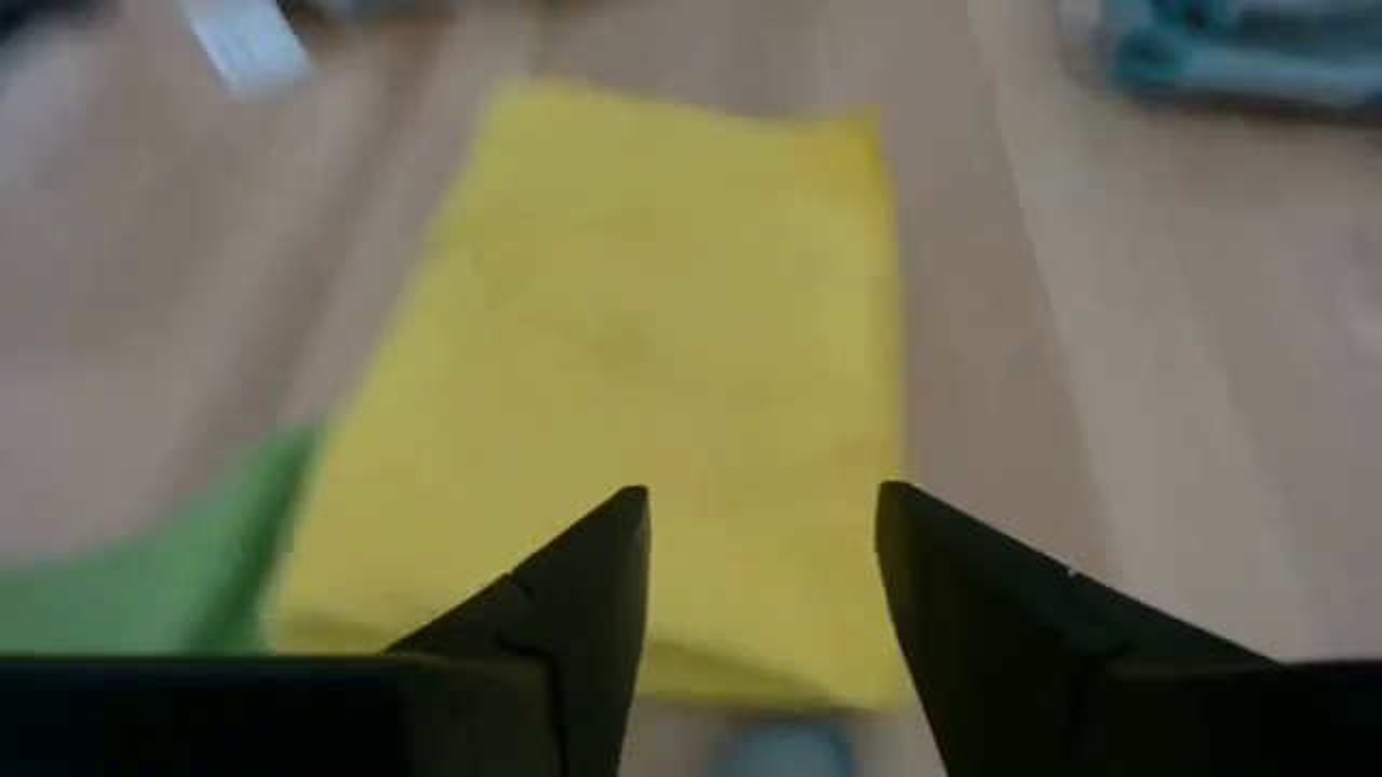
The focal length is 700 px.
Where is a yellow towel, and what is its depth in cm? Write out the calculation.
Pixel: (644, 337)
Endpoints: (377, 362), (900, 424)
Apparent size = √((900 − 377)² + (424 − 362)²) = 527 px
Physical size ≈ 14.4 cm
Distance from the camera = focal length × physical size / apparent size = 700 × 14.4 / 527 = 19.1 cm
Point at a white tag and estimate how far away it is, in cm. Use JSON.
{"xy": [251, 44], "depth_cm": 30.4}
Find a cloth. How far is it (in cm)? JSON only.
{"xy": [160, 594], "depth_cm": 16.7}
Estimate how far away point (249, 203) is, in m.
0.25
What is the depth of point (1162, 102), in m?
0.29
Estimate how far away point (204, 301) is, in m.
0.23
